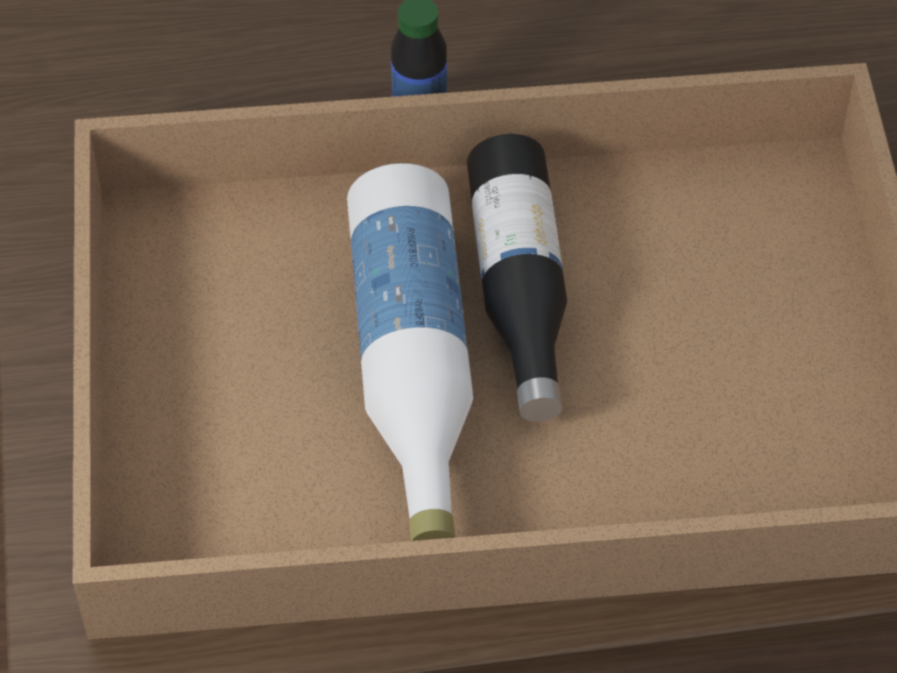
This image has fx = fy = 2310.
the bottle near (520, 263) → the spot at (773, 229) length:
0.22 metres
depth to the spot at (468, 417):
1.66 metres
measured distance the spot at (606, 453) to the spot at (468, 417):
0.10 metres
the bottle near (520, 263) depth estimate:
1.66 metres
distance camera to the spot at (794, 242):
1.75 metres
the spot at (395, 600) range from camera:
1.55 metres
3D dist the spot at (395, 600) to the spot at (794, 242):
0.44 metres
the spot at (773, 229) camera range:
1.76 metres
